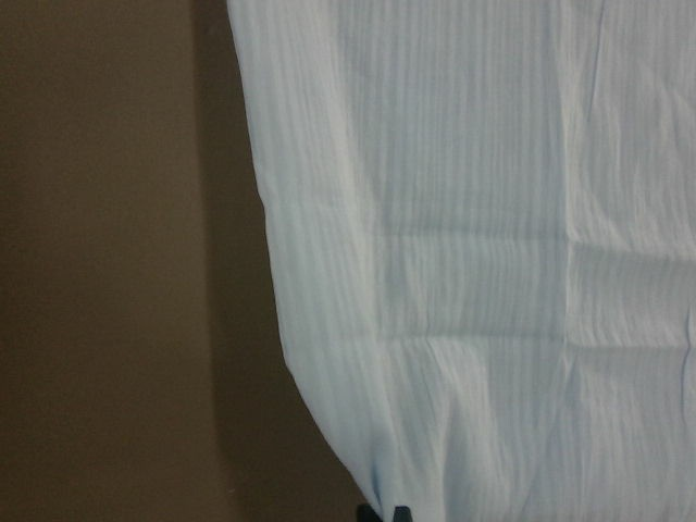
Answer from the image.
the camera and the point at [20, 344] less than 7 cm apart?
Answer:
no
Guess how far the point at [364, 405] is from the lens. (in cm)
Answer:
17.1 cm
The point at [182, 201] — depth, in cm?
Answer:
19.5 cm
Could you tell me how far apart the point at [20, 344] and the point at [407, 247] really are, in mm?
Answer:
150 mm
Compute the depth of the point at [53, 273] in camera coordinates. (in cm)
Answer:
18.7 cm
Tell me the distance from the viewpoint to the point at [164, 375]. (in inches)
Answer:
7.5 in
